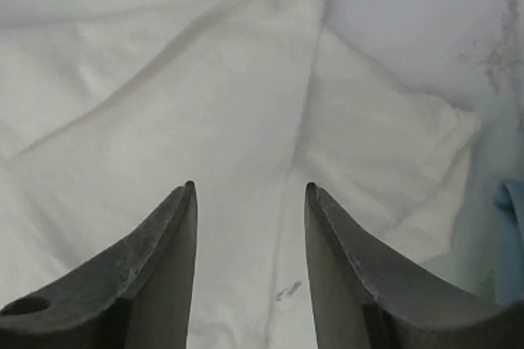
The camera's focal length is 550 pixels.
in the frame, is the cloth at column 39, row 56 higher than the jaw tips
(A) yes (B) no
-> A
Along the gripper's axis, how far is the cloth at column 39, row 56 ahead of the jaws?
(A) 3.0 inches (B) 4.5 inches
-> B
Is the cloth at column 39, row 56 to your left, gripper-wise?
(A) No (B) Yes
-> B
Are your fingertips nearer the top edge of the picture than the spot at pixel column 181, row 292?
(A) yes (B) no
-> A
